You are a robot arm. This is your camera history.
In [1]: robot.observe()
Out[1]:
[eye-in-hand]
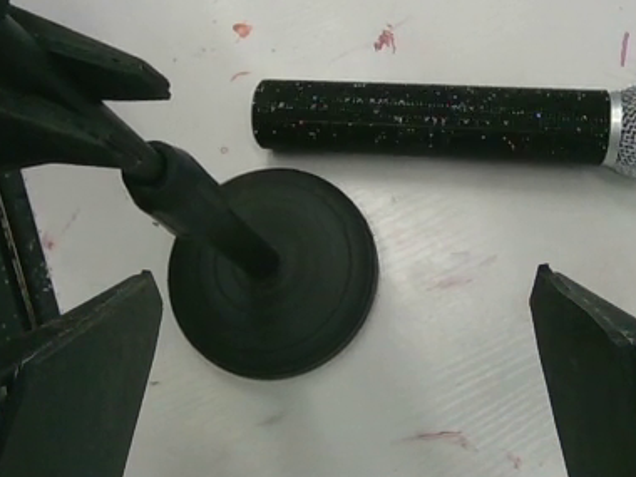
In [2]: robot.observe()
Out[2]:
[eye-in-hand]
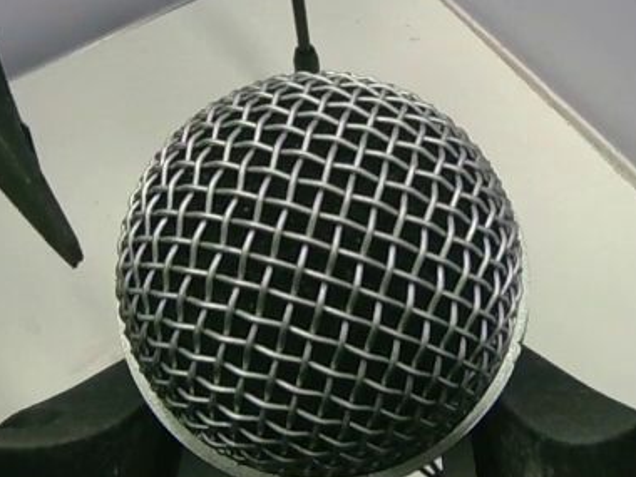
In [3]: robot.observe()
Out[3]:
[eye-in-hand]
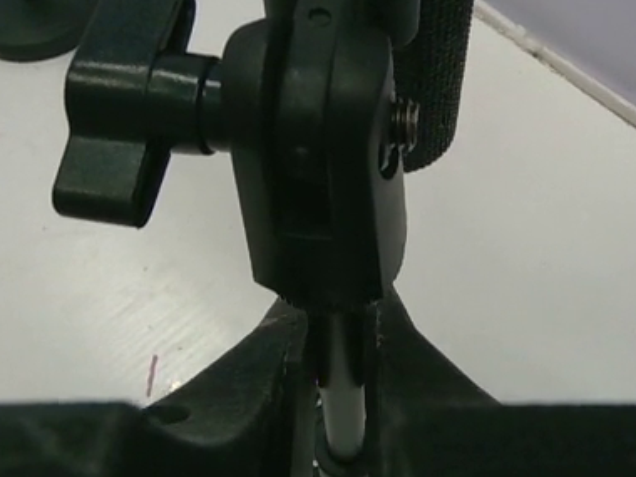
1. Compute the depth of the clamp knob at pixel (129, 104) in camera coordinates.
0.096m
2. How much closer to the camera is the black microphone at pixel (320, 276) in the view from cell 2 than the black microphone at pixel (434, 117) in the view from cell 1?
0.257m
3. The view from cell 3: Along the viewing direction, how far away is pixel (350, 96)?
0.086m
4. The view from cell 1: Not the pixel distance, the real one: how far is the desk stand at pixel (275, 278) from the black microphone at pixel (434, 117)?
0.115m
